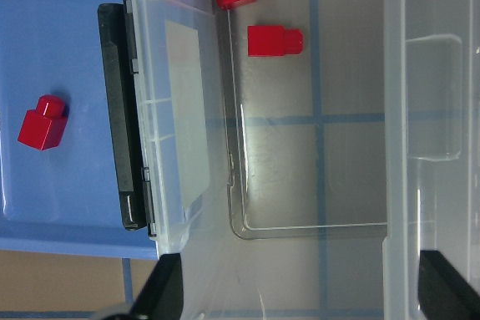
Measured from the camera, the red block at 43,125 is 42.4 cm away.
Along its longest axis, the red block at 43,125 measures 5.9 cm.
